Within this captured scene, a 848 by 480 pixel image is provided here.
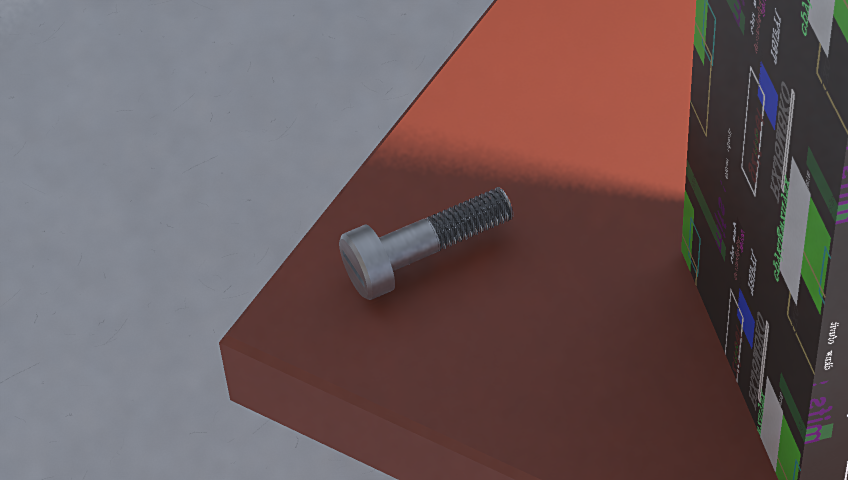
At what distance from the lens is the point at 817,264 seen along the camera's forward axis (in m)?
0.476

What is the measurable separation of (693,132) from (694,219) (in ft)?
0.094

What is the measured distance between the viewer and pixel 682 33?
0.651 metres

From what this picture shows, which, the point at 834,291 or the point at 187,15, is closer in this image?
the point at 834,291

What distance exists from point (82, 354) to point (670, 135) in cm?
82.2

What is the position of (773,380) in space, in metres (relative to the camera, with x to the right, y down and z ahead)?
(0.084, 0.034, 0.532)

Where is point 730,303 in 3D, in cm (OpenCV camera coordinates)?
(7.7, 1.6, 55.7)

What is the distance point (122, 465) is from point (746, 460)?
0.827 m

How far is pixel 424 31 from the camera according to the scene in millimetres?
1560

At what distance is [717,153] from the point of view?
0.538 m

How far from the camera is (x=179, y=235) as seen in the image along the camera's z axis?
1.449 metres

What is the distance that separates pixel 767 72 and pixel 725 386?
114 millimetres

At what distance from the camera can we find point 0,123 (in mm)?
1523

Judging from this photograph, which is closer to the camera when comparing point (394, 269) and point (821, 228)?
point (821, 228)

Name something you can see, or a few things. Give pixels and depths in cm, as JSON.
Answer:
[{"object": "bolt", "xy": [417, 240], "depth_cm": 58.7}]

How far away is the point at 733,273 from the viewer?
0.548m

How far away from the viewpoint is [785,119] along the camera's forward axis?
47.6 cm

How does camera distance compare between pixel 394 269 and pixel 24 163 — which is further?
pixel 24 163
